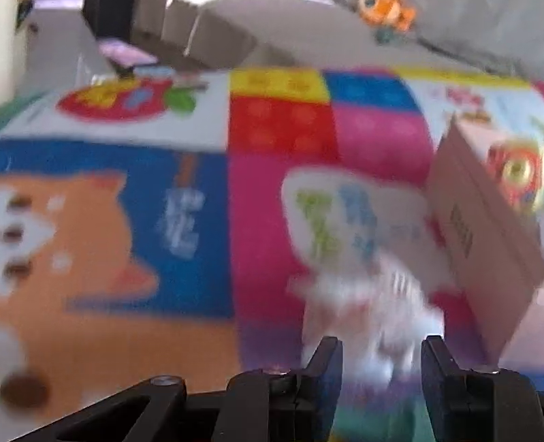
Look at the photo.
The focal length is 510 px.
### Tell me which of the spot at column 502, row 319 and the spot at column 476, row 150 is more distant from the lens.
The spot at column 476, row 150.

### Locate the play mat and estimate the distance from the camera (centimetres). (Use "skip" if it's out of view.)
column 105, row 210, 29.7 cm

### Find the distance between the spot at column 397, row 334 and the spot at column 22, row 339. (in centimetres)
Approx. 16.6 cm.

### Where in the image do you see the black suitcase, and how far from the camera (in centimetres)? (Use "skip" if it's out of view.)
skip

